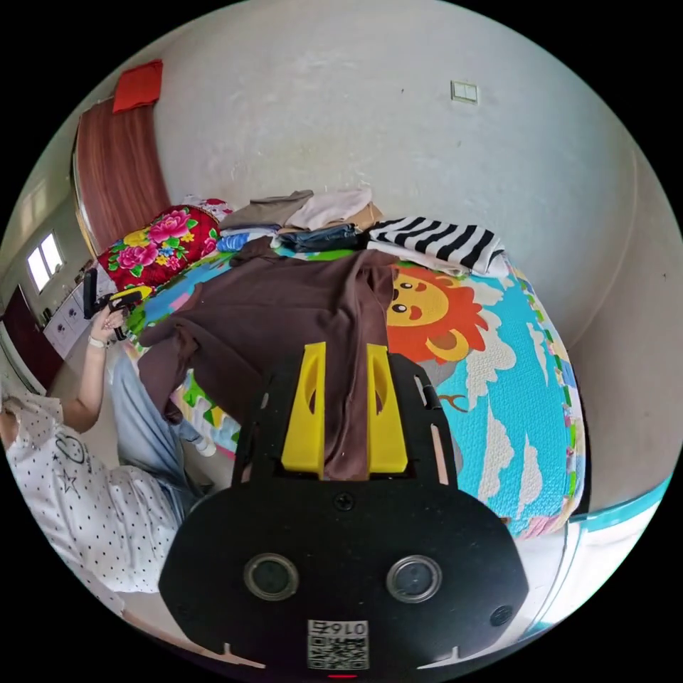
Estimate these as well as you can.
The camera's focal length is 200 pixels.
[INFO] the spot at column 341, row 196 camera distance: 80.4 cm
[INFO] the spot at column 458, row 306 / the spot at column 179, row 226 distance: 148.5 cm
[INFO] the spot at column 458, row 306 depth: 44.5 cm
